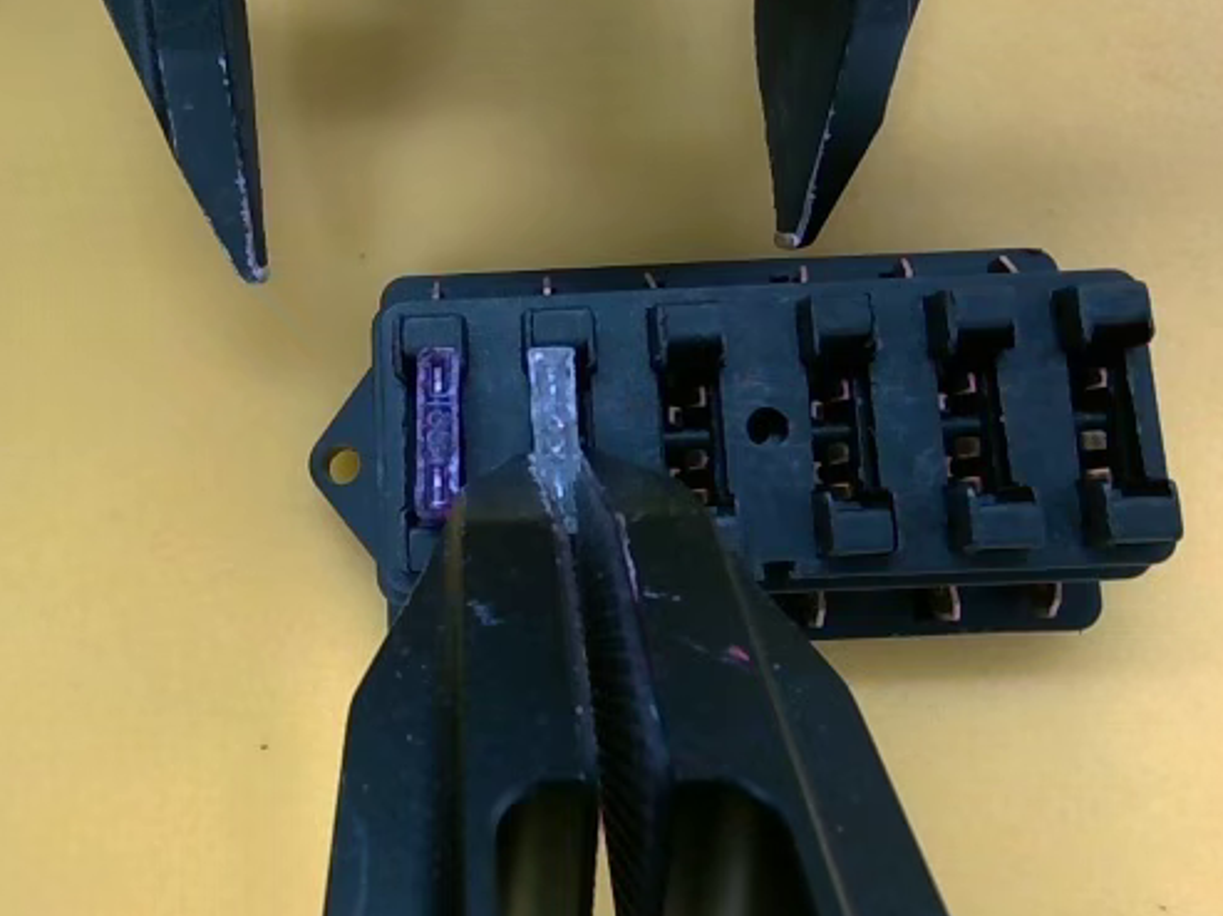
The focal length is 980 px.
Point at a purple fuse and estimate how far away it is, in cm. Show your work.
Location: (435, 363)
Edges: (437, 348), (437, 522)
Apparent span = 522 − 348 = 174 px
Actual span ≈ 2.0 cm
Depth = focal length × actual span / apparent span = 980 × 2.0 / 174 = 11.3 cm
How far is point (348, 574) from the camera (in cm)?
13.4
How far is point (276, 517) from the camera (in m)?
0.136
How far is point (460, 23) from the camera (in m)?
0.150
